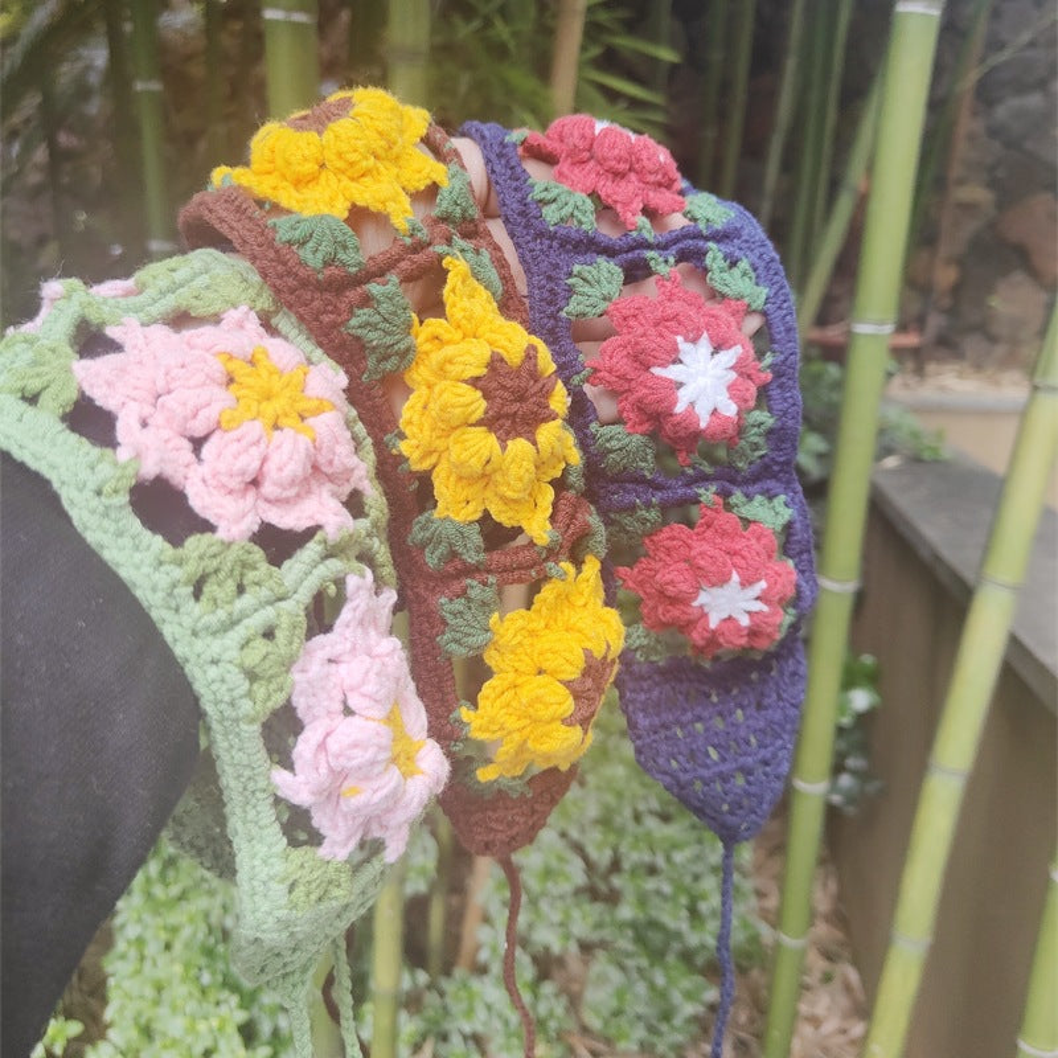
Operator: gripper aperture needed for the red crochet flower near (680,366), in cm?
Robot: 5.8
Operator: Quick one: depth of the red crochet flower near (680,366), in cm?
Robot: 43.3
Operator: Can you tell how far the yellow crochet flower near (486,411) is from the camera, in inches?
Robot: 15.5
